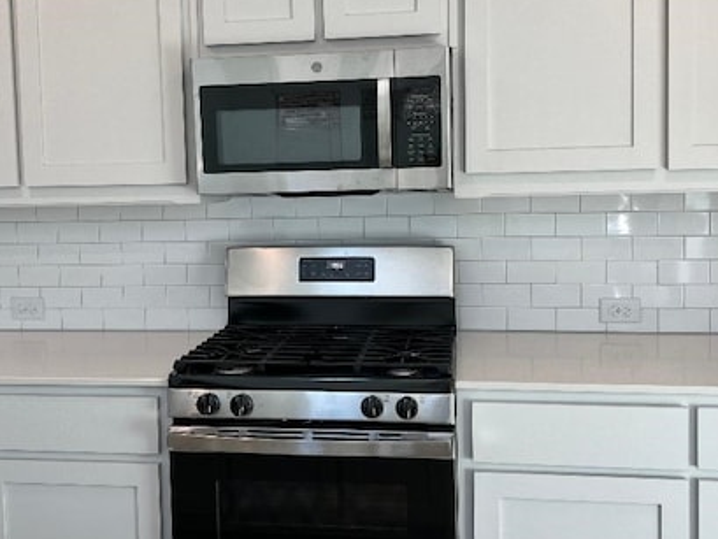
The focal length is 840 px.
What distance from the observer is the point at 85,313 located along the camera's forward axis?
3.00 meters

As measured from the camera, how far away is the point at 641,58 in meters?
2.29

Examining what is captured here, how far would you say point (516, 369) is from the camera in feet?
7.54

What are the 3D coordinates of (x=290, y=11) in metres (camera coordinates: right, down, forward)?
(-0.20, -0.75, 2.41)

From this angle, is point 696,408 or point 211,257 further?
point 211,257

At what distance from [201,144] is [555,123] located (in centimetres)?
102

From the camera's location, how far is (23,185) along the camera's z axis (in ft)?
8.61

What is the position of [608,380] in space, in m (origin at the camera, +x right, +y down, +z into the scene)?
(0.63, 0.28, 2.18)

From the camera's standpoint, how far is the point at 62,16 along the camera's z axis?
2497mm

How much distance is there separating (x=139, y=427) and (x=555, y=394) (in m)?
1.13

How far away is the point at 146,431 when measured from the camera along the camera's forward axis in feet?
7.71

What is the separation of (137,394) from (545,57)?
57.8 inches

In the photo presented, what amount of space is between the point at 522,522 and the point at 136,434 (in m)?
1.06

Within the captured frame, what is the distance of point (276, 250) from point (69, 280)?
2.61 ft

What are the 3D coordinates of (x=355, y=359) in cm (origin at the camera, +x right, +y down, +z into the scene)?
(-1, 24, 232)

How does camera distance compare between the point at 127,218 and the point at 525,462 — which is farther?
the point at 127,218

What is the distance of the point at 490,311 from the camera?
9.23ft

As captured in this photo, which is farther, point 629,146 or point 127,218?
point 127,218

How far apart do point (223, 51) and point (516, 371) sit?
1.26 metres

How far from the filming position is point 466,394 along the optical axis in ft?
7.26

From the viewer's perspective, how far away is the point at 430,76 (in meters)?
2.33
